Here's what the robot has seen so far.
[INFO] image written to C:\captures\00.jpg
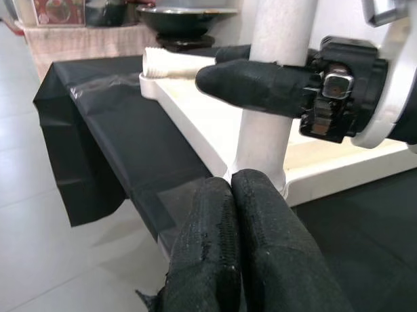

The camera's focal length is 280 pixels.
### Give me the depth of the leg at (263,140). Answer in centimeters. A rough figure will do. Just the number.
19

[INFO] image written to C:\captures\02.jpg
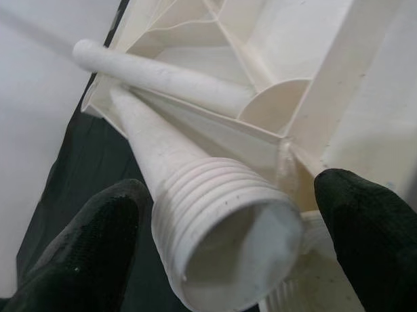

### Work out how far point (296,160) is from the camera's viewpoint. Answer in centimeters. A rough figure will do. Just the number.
12

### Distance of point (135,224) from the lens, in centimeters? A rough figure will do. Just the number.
9

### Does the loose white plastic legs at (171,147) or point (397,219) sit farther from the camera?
loose white plastic legs at (171,147)

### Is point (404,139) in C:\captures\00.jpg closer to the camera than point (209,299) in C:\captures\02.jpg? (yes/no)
no

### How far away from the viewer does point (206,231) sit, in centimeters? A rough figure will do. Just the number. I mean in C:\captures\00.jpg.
7

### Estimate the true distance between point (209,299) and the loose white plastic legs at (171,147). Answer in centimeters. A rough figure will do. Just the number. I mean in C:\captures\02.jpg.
8

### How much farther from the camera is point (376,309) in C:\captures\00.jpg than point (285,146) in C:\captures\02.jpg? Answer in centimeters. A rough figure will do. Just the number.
7

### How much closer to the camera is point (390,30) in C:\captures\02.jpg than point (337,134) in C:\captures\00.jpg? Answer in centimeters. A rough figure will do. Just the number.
3

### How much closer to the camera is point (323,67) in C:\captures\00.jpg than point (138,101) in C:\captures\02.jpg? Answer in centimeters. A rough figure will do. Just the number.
9

